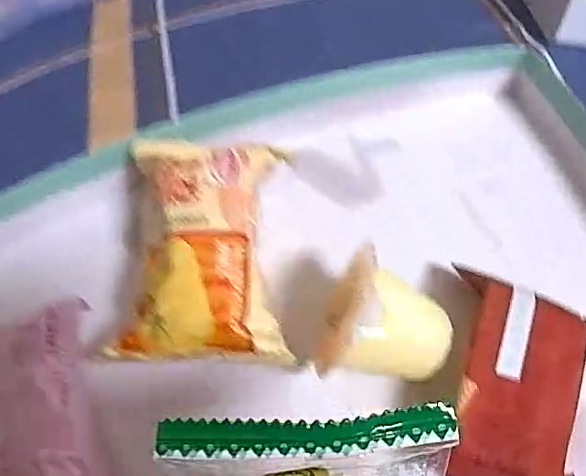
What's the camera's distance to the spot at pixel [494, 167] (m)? 0.247m
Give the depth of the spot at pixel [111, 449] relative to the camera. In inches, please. 7.5in
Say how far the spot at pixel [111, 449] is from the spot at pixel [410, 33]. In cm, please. 26.6cm
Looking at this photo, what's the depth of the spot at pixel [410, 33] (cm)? 30.8cm
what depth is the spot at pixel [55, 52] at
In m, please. 0.340m
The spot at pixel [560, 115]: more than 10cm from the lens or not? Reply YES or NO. YES
